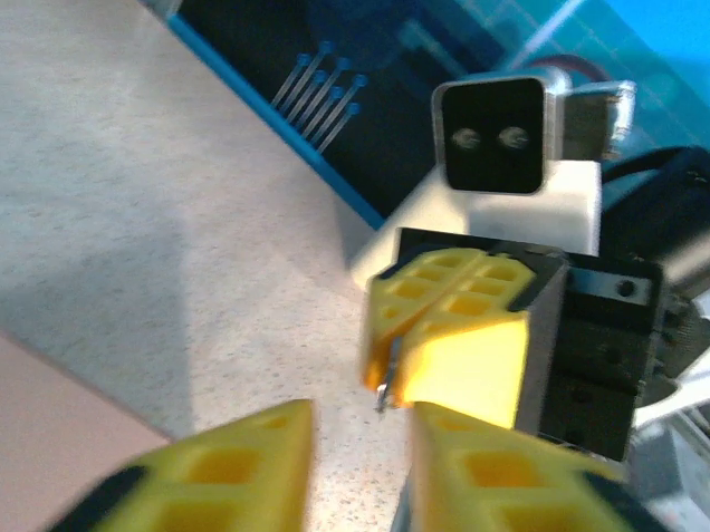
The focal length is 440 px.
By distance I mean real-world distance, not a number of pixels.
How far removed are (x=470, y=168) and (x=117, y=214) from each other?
0.327 m

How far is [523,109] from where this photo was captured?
15.0 cm

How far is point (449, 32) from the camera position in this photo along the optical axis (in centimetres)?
59.4

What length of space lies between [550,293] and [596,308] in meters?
0.038

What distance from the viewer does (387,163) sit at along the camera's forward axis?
0.696 meters

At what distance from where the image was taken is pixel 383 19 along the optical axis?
24.32 inches

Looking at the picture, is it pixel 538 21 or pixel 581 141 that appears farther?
pixel 538 21

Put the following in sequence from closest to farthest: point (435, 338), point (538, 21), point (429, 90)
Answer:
point (435, 338) → point (538, 21) → point (429, 90)

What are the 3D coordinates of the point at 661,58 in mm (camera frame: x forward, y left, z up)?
(524, -374, 254)

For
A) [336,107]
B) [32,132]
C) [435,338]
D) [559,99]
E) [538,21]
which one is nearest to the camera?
[435,338]

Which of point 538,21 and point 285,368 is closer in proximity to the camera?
point 285,368

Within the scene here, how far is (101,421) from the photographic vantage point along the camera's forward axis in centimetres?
19.1

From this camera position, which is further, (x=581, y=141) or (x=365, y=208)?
(x=365, y=208)

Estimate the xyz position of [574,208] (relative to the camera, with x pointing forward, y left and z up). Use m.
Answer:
(0.164, -0.083, 0.022)

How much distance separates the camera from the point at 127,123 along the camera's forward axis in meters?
0.460

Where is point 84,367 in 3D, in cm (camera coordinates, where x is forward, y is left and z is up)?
(28.2, 17.8, -6.7)

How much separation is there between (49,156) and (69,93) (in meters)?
0.106

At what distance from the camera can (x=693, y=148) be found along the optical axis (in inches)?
7.77

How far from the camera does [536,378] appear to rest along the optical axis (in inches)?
5.01

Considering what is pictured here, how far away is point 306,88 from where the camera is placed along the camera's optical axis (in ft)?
2.286

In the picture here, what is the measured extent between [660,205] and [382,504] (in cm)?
30.5

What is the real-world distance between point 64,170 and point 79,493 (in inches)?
11.77

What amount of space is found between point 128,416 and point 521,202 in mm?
198
